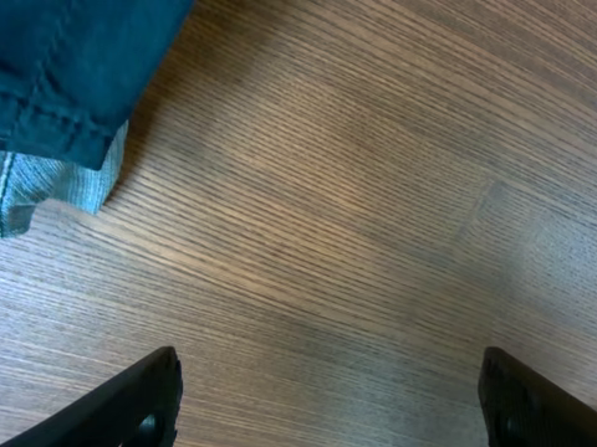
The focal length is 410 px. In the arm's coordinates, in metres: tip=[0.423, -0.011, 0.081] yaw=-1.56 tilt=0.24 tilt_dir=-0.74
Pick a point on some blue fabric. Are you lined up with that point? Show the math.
Blue fabric: pixel (47, 62)
Going straight down, the gripper lands at: (299, 241)
Error right in the image ~ -0.064 m
Error up in the image ~ 0.069 m
Image right, in the arm's axes = (cos(yaw), sin(yaw)) = (cos(-1.56), sin(-1.56)) = (0.011, -1.000)
Image up, in the arm's axes = (-sin(yaw), cos(yaw)) = (1.000, 0.011)
Move = error right * image right + error up * image up = -0.064 * (0.011, -1.000) + 0.069 * (1.000, 0.011) = (0.068, 0.065) m
New position = tip + move = (0.423, -0.011) + (0.068, 0.065) = (0.491, 0.054) m
Distance to move = sqrt(0.068**2 + 0.065**2) = 0.094 m
Lined up (within 0.02 m)? 0.094 >= 0.02, so no
